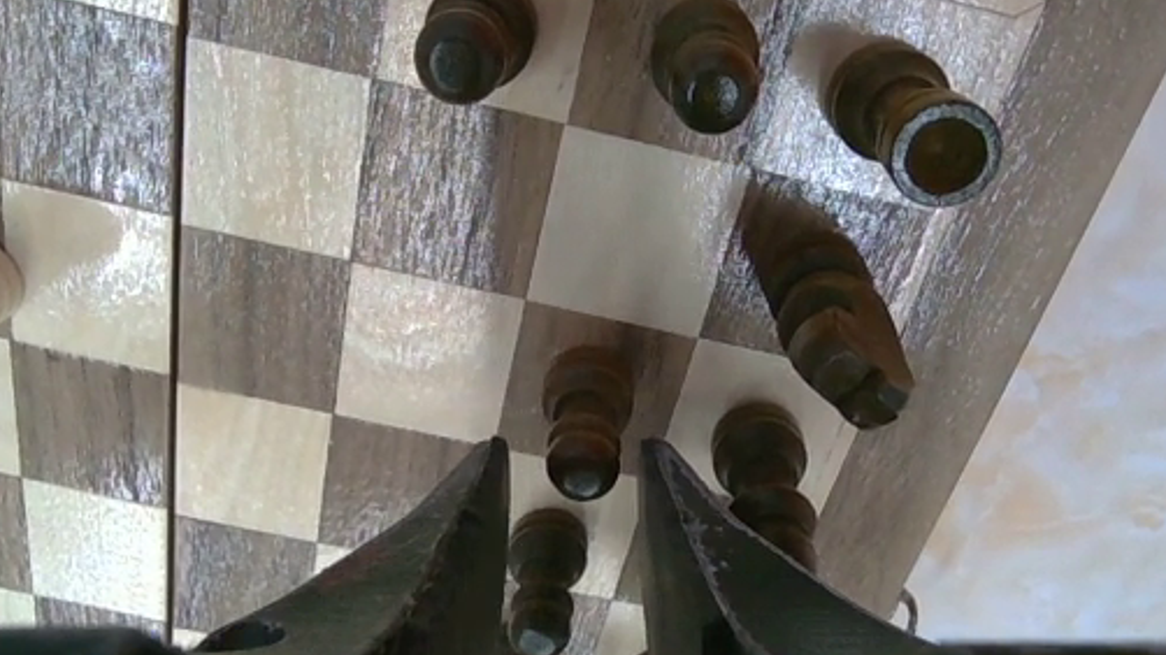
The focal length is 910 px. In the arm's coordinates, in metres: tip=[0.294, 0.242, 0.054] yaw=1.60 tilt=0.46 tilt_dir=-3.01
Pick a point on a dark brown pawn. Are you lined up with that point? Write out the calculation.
Dark brown pawn: pixel (588, 379)
Spot straight below the gripper: (573, 463)
Gap right in the image ~ 0.002 m
Gap up in the image ~ 0.010 m
Image right, in the arm's axes = (cos(yaw), sin(yaw)) = (cos(1.60), sin(1.60)) = (-0.029, 1.000)
Image up, in the arm's axes = (-sin(yaw), cos(yaw)) = (-1.000, -0.029)
Move = gap right * image right + gap up * image up = 0.002 * (-0.029, 1.000) + 0.010 * (-1.000, -0.029) = (-0.010, 0.002) m
New position = tip + move = (0.294, 0.242) + (-0.010, 0.002) = (0.284, 0.244) m
Length of the move = sqrt((-0.010)**2 + 0.002**2) = 0.010 m
Lined up (within 0.02 m)? 0.010 < 0.02, so yes
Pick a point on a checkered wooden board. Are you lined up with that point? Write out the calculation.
Checkered wooden board: pixel (372, 261)
Spot straight below the gripper: (573, 463)
Gap right in the image ~ -0.034 m
Gap up in the image ~ 0.029 m
Image right, in the arm's axes = (cos(yaw), sin(yaw)) = (cos(1.60), sin(1.60)) = (-0.029, 1.000)
Image up, in the arm's axes = (-sin(yaw), cos(yaw)) = (-1.000, -0.029)
Move = gap right * image right + gap up * image up = -0.034 * (-0.029, 1.000) + 0.029 * (-1.000, -0.029) = (-0.028, -0.035) m
New position = tip + move = (0.294, 0.242) + (-0.028, -0.035) = (0.266, 0.207) m
Length of the move = sqrt((-0.028)**2 + (-0.035)**2) = 0.045 m
Lined up (within 0.02 m)? 0.045 >= 0.02, so no
